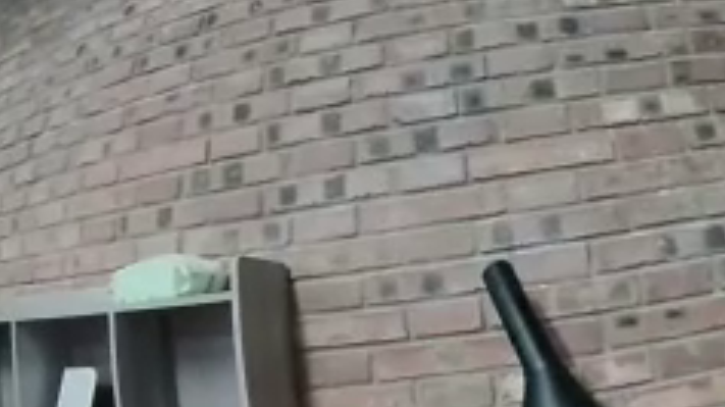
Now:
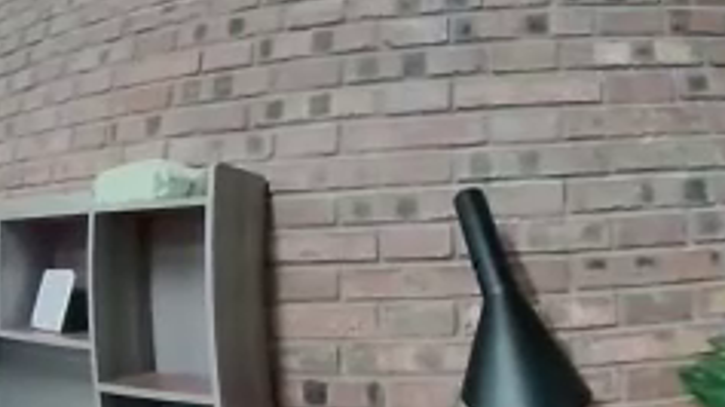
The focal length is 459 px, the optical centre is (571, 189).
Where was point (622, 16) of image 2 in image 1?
[626, 73]
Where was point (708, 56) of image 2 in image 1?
[713, 103]
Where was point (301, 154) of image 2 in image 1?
[320, 238]
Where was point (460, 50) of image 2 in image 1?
[470, 122]
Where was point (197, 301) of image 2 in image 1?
[228, 394]
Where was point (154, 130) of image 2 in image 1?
[166, 221]
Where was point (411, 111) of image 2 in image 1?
[427, 187]
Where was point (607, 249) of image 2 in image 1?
[636, 305]
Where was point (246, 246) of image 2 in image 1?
[273, 335]
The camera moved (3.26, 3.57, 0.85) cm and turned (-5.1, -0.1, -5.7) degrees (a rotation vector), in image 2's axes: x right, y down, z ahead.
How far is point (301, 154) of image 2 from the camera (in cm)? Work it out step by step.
Match in image 1: (320, 238)
Lens distortion: too large to triangulate
Estimated depth: about 70.8 cm
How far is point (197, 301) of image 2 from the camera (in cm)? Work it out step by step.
Match in image 1: (228, 394)
Lens distortion: too large to triangulate
Estimated depth: about 65.2 cm
